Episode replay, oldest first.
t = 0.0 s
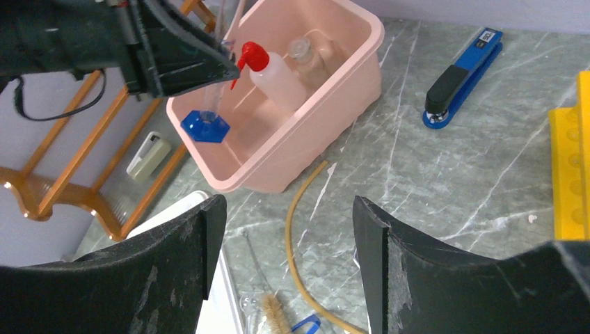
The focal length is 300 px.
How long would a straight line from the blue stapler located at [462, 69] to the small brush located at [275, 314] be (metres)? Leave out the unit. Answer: 0.418
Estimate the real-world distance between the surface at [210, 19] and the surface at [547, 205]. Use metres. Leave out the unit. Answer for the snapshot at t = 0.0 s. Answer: 0.657
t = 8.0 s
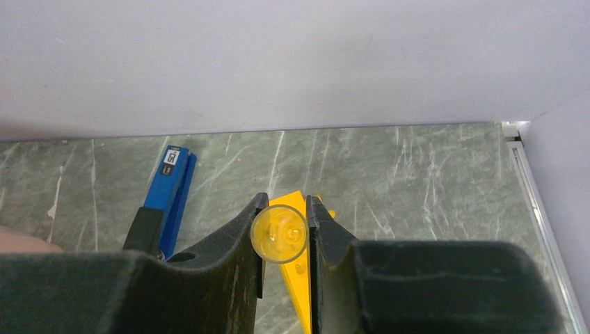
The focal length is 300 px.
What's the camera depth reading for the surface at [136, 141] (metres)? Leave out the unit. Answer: 0.384
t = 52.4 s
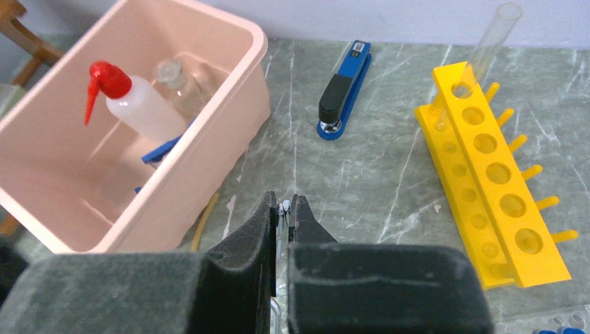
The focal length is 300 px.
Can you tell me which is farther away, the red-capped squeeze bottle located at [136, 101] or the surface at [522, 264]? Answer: red-capped squeeze bottle located at [136, 101]
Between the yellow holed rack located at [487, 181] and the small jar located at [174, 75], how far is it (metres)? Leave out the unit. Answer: 0.379
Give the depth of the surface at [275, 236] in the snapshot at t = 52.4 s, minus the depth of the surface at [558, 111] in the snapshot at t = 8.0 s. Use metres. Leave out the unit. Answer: -0.325
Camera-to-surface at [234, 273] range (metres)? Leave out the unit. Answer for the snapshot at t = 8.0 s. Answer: 0.077
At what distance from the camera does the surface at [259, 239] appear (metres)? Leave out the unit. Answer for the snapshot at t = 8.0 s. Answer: 0.102
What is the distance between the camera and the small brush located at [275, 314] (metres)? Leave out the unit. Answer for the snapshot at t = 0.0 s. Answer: 0.430
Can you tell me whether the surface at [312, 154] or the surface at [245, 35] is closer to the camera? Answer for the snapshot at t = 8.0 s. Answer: surface at [245, 35]
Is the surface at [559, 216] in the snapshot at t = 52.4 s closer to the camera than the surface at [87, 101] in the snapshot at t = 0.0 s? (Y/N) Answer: Y.
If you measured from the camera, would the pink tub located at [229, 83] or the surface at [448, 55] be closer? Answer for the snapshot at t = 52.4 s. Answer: pink tub located at [229, 83]
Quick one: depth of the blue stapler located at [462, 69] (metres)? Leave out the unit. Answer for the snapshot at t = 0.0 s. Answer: 0.387
